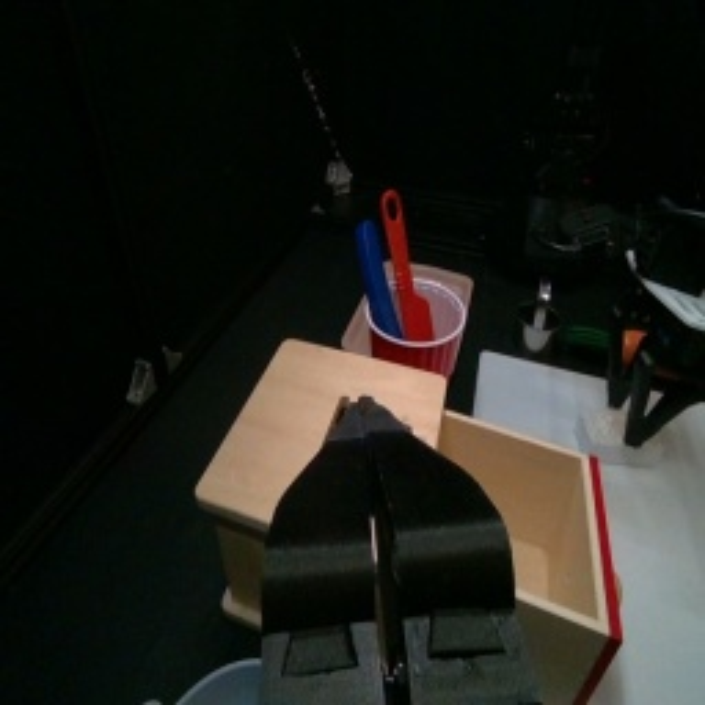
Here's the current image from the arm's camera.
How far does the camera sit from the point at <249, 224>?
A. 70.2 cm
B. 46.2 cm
A. 70.2 cm
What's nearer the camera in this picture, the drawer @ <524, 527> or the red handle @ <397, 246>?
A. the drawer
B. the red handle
A. the drawer
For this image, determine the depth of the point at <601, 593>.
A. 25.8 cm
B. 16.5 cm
A. 25.8 cm
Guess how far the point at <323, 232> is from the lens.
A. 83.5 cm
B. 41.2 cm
A. 83.5 cm
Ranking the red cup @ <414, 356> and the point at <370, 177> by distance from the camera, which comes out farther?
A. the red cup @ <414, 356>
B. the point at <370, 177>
B. the point at <370, 177>
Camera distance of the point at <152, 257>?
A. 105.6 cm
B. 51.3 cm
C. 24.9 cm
B. 51.3 cm
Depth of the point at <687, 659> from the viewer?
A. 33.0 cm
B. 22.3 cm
A. 33.0 cm
